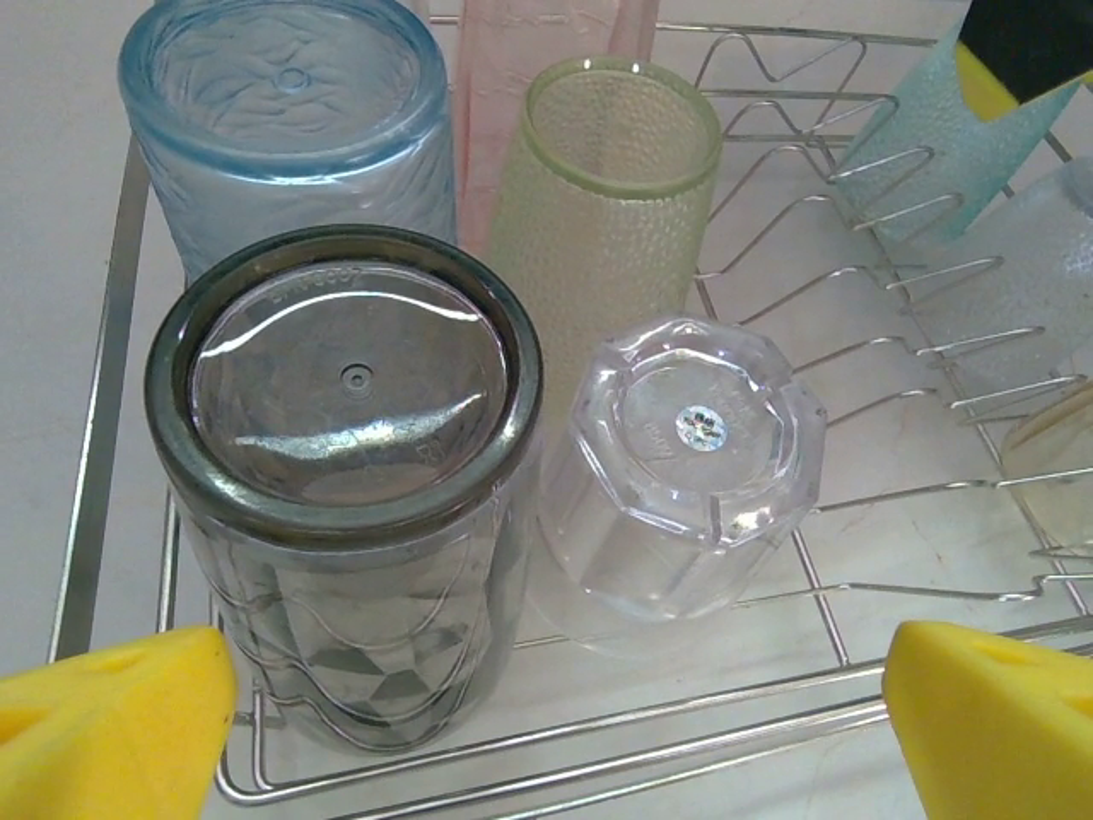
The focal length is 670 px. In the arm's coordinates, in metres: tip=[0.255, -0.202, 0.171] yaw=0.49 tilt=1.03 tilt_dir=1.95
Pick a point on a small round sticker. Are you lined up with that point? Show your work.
Small round sticker: pixel (704, 431)
Going straight down, the gripper lands at: (476, 761)
Error right in the picture ≈ 0.046 m
Error up in the picture ≈ 0.065 m
Picture right, in the arm's axes = (cos(yaw), sin(yaw)) = (cos(0.49), sin(0.49)) = (0.882, 0.471)
Picture up, in the arm's axes = (-sin(yaw), cos(yaw)) = (-0.471, 0.882)
Move = error right × picture right + error up × picture up = 0.046 × (0.882, 0.471) + 0.065 × (-0.471, 0.882) = (0.010, 0.079) m
New position = tip + move = (0.255, -0.202) + (0.010, 0.079) = (0.265, -0.123) m
Length of the move = √(0.010² + 0.079²) = 0.080 m
Lined up (within 0.02 m)? 0.080 ≥ 0.02, so no
